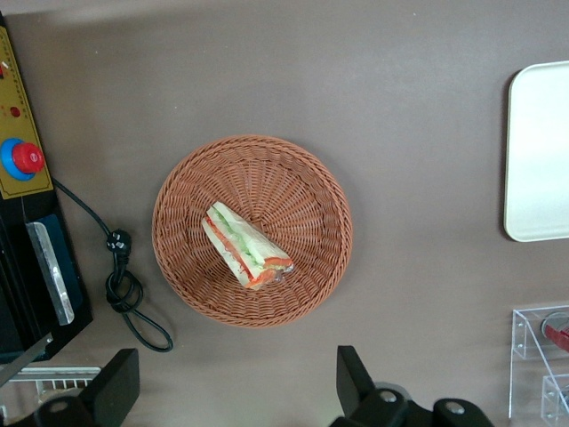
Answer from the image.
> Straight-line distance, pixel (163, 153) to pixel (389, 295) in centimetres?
43.4 centimeters or so.
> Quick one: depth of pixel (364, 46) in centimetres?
Close to 50.4 centimeters.
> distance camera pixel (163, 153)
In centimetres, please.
The camera is 53.7 centimeters from pixel (163, 153).
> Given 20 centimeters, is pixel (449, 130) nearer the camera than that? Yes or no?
no
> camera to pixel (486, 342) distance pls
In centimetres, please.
The depth is 59.1 centimeters.
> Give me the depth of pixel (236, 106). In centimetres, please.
Estimated at 52.3 centimeters.
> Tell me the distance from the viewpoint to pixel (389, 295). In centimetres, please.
Maybe 57.7 centimeters.
